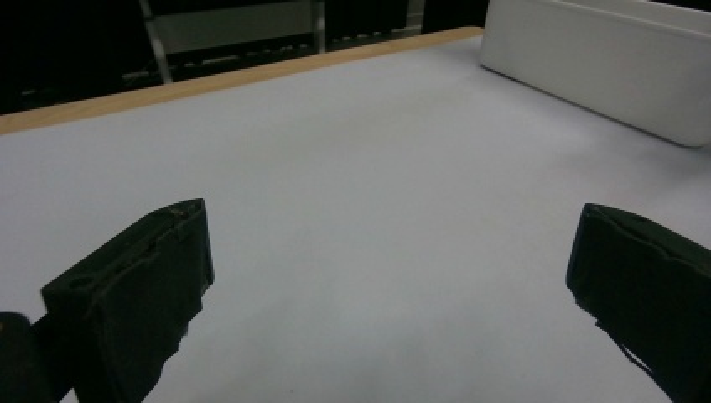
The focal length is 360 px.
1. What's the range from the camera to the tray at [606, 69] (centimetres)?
Approximately 36.1 centimeters
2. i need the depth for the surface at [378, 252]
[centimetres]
Approximately 22.7 centimeters
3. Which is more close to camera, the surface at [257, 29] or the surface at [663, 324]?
The surface at [663, 324]
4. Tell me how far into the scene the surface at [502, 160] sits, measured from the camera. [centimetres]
Approximately 31.3 centimeters
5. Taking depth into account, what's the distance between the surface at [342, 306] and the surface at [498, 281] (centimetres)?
Approximately 9.4 centimeters
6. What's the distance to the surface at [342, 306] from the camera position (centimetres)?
Approximately 19.6 centimeters
